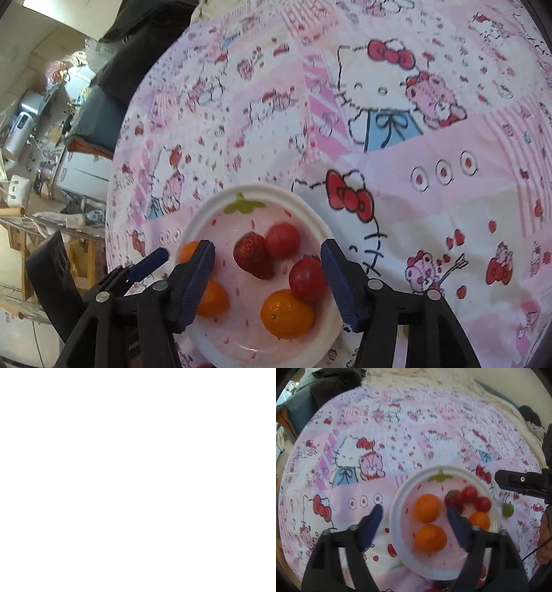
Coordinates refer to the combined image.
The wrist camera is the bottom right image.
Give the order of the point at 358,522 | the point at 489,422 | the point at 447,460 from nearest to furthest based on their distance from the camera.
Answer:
1. the point at 358,522
2. the point at 447,460
3. the point at 489,422

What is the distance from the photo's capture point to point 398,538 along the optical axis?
12.5 centimetres

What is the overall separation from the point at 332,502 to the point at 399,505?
0.11 m

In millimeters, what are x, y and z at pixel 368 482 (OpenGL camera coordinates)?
(-74, -6, -158)

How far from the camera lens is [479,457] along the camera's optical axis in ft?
0.73

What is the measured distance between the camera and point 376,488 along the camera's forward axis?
158mm

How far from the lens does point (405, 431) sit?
242 millimetres

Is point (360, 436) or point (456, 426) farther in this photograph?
point (456, 426)

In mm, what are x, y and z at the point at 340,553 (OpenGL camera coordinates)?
(-116, -118, -104)

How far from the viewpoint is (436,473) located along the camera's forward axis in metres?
0.19

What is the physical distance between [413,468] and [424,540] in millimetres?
120

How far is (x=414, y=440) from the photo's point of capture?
8.93 inches

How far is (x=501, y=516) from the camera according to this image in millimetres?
170

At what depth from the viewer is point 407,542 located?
5.19 inches

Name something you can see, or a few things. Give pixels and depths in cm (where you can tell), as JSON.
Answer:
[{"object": "strawberry", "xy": [454, 498], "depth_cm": 16.0}, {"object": "green grape", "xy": [508, 510]}, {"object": "white plate", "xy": [395, 523], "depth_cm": 13.4}, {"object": "big orange", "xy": [427, 508], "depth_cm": 14.6}, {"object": "pink cartoon-print cloth", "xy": [379, 437], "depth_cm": 21.6}]

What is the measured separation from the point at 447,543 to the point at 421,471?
0.13 metres

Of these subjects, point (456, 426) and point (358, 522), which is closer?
point (358, 522)

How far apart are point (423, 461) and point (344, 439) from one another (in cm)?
19.1
